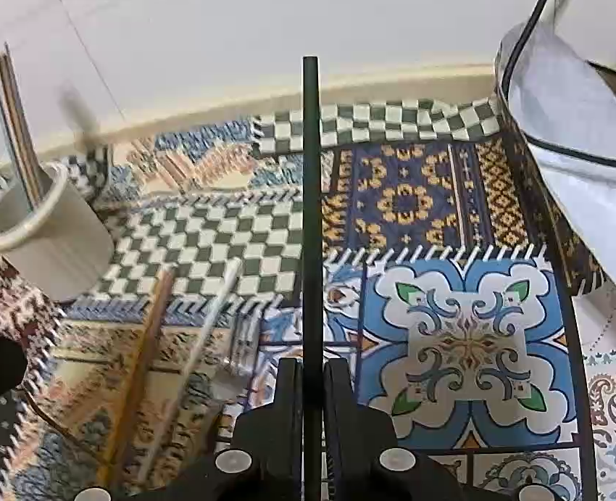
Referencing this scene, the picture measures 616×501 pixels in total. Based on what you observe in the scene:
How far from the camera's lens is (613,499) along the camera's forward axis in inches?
6.78

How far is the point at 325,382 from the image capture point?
0.111 metres

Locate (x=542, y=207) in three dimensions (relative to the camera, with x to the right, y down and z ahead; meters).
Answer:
(0.178, -0.033, 0.306)

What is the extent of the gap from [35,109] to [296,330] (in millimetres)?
410

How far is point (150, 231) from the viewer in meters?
0.386

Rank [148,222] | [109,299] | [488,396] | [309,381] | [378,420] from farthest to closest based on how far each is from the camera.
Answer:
[148,222] → [109,299] → [488,396] → [309,381] → [378,420]

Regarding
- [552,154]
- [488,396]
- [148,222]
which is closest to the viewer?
[488,396]

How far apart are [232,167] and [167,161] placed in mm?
76

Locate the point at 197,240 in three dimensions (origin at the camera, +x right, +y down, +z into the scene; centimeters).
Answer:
(-9.1, -0.9, 36.2)

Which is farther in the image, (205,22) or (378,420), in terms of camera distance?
(205,22)

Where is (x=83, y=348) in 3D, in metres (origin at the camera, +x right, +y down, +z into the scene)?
(-0.179, 0.077, 0.319)

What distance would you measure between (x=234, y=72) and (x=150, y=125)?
4.33 inches

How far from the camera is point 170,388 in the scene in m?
0.283

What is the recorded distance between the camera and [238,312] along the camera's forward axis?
0.309m

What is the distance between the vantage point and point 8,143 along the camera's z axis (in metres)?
0.322

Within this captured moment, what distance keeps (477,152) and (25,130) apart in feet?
1.289

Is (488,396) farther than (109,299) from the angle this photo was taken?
No

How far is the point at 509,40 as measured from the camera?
0.280 meters

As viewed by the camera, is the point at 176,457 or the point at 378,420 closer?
the point at 378,420

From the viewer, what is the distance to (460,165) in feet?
1.157

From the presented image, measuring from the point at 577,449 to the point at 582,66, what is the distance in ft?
0.853

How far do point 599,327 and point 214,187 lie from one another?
33.3cm

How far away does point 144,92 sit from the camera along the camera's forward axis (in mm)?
421
